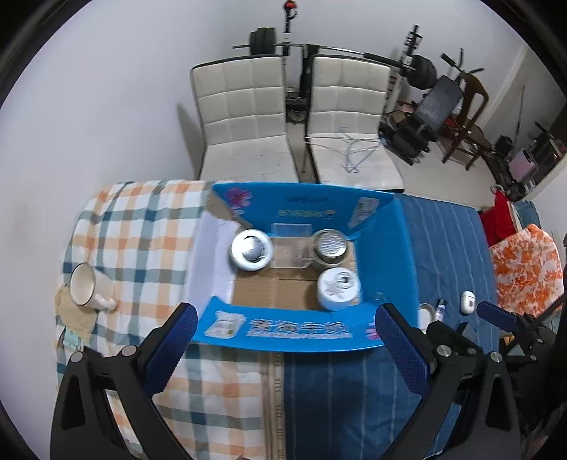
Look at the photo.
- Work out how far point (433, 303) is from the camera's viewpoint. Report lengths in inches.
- 14.6 inches.
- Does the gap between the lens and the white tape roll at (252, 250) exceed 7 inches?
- Yes.
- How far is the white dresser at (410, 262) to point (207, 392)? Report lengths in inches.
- This image doesn't seem to have a white dresser in it.
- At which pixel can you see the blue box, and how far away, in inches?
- (386, 248), 13.4 inches
